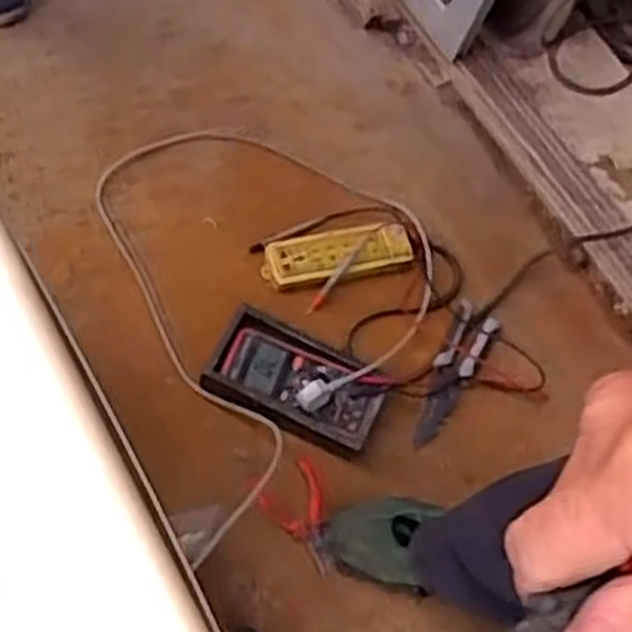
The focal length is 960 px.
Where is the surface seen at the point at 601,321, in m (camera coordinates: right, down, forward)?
(0.417, 0.010, 1.487)

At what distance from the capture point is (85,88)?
150.2cm

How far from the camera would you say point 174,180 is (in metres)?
1.417

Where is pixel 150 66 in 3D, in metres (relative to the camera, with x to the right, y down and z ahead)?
(-0.267, -0.401, 1.550)

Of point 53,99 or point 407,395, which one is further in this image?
point 53,99

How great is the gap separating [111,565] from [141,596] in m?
0.010

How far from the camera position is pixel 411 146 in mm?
1512

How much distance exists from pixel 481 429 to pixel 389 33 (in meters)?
0.812

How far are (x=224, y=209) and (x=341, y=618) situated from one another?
23.83 inches

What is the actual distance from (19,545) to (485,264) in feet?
4.075

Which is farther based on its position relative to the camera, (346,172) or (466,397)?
(346,172)

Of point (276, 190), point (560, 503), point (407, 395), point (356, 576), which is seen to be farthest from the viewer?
point (276, 190)

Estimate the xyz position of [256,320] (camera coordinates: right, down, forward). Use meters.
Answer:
(-0.078, 0.006, 1.246)

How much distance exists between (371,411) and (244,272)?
27.6cm

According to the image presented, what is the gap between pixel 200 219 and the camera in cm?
138.5

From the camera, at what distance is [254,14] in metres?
1.643

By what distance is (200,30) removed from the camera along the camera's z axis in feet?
5.324

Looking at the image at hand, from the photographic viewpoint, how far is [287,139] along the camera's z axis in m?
1.507

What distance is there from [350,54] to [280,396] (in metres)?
0.720

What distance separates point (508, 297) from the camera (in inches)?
55.01

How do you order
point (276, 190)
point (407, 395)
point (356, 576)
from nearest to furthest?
point (356, 576) → point (407, 395) → point (276, 190)

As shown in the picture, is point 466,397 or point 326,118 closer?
point 466,397

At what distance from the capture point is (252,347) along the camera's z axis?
122.5 centimetres
